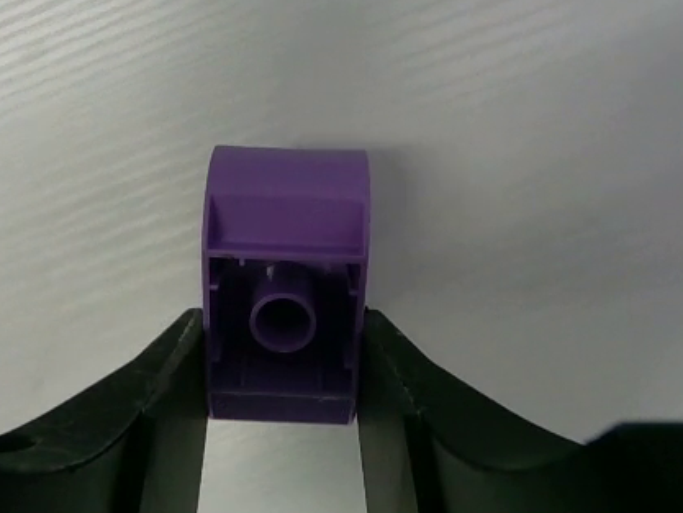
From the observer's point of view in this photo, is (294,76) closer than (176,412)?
No

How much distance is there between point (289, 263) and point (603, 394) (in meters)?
0.099

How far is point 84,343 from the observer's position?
174mm

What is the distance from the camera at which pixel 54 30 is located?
0.151 meters

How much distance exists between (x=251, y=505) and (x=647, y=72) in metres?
0.153

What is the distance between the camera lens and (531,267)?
0.547 feet

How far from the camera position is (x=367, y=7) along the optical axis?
15.0cm

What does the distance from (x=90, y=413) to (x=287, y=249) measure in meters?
0.047

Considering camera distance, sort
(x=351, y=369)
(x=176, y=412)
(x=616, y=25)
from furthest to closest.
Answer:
(x=616, y=25), (x=351, y=369), (x=176, y=412)

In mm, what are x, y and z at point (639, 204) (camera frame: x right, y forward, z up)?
(72, 162, 13)

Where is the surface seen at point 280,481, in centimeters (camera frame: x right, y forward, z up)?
(-1.7, 18.5, -6.4)

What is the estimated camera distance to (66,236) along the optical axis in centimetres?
16.5

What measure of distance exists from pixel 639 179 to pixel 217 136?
103 mm

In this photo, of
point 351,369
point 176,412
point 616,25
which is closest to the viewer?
point 176,412

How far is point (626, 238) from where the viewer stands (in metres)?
0.164

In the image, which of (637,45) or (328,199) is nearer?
(328,199)

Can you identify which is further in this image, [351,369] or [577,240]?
[577,240]

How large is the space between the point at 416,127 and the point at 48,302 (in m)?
0.109

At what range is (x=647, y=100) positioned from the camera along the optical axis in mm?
155

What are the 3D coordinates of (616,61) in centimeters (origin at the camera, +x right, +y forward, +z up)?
(6.3, 15.3, 4.5)

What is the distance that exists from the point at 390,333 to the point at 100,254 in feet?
0.281

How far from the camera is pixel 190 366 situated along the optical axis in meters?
0.115

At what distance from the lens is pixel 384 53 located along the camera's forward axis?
15.3cm
